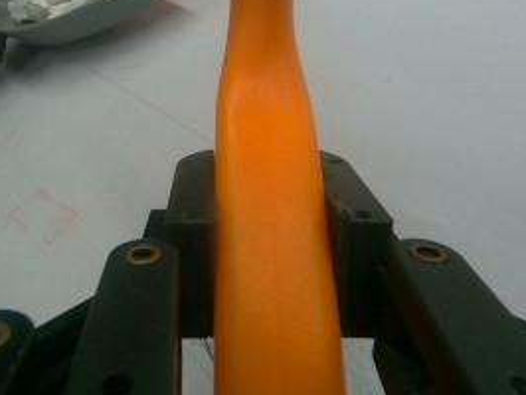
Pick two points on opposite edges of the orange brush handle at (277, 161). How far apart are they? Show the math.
True size ~ 2.2 cm
Opposite edges: (215, 163), (318, 160)
Size in pixels = sqrt((318 - 215)**2 + (163 - 160)**2) = 103 px
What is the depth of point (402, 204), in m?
0.21
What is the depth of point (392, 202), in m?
0.21
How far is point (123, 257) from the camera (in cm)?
7.0
